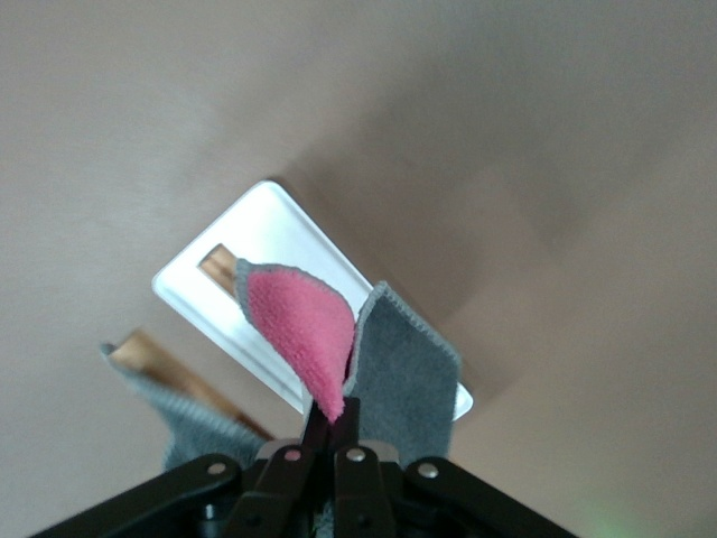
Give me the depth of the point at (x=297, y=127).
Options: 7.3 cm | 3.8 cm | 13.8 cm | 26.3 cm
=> 26.3 cm
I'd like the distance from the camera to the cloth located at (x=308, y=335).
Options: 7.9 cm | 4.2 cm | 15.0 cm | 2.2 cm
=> 15.0 cm
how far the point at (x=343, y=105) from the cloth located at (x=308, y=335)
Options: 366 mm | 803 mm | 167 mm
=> 167 mm
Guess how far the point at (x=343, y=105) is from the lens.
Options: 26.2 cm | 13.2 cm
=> 26.2 cm
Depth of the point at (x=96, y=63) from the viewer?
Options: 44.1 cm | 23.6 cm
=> 23.6 cm
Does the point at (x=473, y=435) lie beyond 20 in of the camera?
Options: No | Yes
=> No
